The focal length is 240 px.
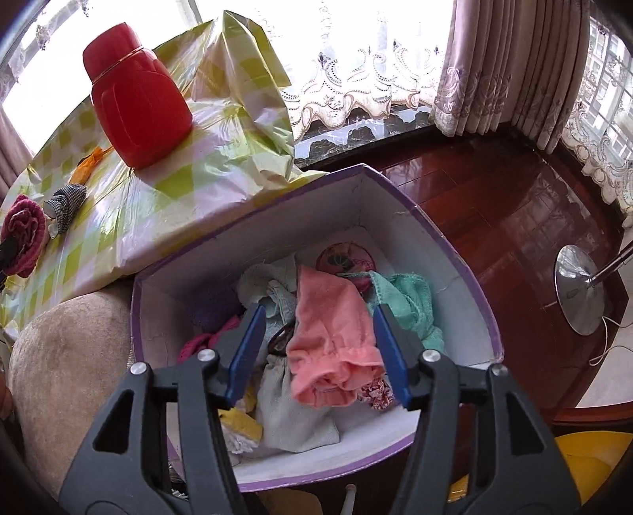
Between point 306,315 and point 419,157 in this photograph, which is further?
point 419,157

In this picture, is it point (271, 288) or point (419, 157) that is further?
point (419, 157)

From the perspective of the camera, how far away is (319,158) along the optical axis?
3.340 ft

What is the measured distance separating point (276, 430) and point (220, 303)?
0.519 ft

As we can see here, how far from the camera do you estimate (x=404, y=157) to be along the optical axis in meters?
1.083

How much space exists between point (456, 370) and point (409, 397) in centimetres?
1.9

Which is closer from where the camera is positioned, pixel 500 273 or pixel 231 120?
pixel 231 120

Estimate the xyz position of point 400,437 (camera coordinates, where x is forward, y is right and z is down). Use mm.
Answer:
(138, 63, 148)

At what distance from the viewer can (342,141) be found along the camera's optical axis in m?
1.046

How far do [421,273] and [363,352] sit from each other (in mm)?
108

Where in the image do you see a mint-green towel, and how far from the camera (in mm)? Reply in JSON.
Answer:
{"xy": [411, 301], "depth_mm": 229}

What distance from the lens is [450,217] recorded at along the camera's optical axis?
2.921 feet

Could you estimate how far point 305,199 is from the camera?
0.260 meters

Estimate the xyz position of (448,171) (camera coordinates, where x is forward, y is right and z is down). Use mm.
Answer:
(1009, 614, -356)

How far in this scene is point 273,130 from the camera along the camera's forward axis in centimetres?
25.5

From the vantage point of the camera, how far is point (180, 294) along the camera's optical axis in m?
0.282

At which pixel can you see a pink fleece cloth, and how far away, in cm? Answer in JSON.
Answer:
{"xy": [332, 340], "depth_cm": 22.2}

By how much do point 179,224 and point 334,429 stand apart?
262 mm

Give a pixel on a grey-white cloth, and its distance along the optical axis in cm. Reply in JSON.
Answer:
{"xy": [292, 416], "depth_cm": 19.9}

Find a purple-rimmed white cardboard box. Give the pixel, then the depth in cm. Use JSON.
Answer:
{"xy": [447, 253], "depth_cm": 20.0}

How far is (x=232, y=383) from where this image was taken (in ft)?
0.220
